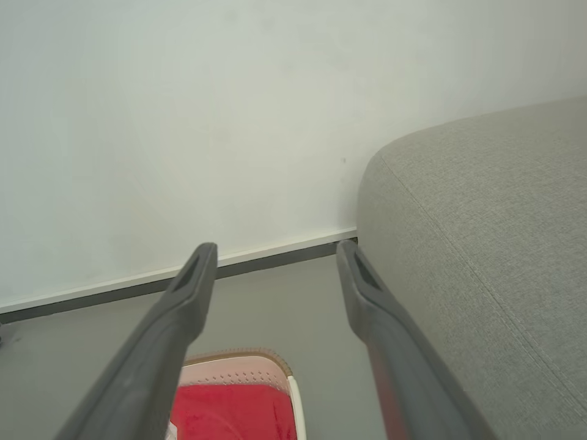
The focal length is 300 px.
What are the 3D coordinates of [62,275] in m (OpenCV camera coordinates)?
(-0.587, 0.140, 0.731)

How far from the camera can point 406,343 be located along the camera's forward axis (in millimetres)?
73

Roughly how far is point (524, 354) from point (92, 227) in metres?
0.787

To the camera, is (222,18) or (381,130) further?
(381,130)

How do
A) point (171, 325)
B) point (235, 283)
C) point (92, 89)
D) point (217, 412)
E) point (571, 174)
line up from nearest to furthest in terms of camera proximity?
point (171, 325) < point (571, 174) < point (217, 412) < point (92, 89) < point (235, 283)

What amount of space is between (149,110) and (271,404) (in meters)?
0.547

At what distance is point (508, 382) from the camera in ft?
0.710

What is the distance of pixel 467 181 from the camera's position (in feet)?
1.159

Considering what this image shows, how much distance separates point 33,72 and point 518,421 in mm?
794

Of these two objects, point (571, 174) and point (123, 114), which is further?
point (123, 114)

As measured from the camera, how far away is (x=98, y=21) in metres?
0.485

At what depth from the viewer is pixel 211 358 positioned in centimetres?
45.6

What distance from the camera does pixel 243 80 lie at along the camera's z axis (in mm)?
553

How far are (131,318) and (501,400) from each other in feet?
2.512

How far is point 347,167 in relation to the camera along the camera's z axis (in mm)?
657

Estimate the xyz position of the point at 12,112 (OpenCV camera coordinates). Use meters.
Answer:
(-0.516, -0.198, 0.537)

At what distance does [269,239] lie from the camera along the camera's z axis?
2.413 feet

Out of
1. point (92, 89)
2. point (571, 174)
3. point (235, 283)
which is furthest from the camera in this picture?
point (235, 283)

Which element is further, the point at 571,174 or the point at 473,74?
the point at 473,74

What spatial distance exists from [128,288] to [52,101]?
0.461 metres

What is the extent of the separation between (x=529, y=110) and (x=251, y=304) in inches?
24.86

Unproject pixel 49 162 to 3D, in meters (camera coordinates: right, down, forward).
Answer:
(-0.489, -0.116, 0.589)

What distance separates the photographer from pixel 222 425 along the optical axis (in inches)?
15.70
